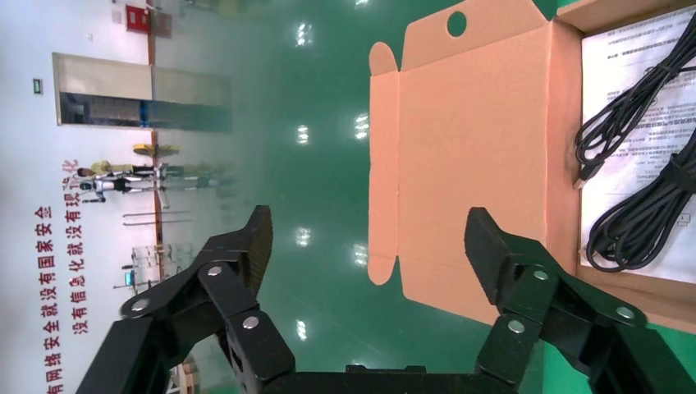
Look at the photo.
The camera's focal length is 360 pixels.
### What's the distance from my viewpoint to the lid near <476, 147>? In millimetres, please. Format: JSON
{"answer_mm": 368}

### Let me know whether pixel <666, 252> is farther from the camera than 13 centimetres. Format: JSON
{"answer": true}

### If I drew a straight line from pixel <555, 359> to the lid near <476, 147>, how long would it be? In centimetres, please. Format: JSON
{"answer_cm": 21.9}

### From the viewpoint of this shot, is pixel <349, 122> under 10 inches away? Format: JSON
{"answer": false}

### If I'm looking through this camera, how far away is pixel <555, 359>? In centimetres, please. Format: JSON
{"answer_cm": 33.7}

